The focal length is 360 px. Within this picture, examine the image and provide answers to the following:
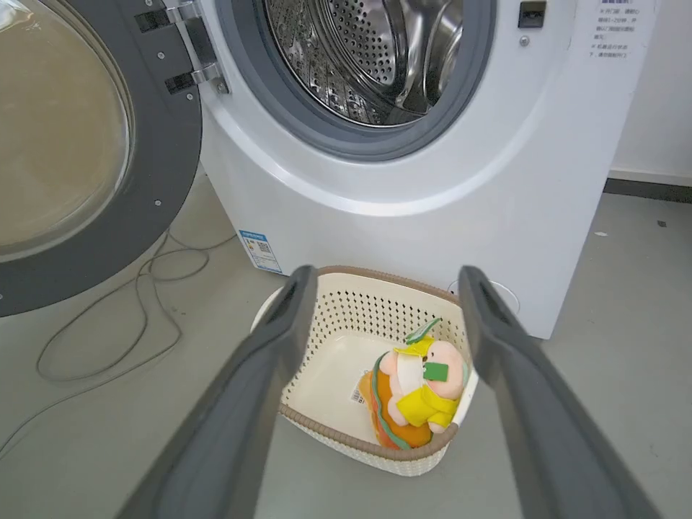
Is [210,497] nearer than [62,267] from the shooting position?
Yes

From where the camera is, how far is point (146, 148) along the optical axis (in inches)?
18.66

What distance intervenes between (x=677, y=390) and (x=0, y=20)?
93.7cm

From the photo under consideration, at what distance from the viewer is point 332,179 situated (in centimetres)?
54.7

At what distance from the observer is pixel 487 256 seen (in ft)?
1.590

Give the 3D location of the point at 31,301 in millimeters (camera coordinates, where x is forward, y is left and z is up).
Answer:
(465, 390, -52)

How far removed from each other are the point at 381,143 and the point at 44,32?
1.223ft

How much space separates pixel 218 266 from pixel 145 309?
0.590 feet

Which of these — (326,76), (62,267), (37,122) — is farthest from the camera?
(326,76)

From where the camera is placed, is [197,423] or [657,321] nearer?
[197,423]

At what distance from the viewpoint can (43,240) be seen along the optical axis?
1.462ft

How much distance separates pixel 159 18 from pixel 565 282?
24.23 inches

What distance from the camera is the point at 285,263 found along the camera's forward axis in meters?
0.742

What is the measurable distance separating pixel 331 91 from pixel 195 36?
0.329 m

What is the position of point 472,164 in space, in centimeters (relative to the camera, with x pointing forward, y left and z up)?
(42.3, -15.5, 11.7)

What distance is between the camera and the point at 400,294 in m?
0.552

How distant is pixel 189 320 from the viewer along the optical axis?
2.567 ft

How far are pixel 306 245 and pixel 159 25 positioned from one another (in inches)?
14.74

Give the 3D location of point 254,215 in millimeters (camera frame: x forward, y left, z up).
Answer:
(677, 168, 83)

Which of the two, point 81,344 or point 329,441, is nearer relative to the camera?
point 329,441

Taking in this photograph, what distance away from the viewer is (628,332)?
559mm

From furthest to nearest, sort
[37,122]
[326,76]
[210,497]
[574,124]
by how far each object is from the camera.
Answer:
[326,76] > [37,122] > [574,124] > [210,497]

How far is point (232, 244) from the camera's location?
0.956 m
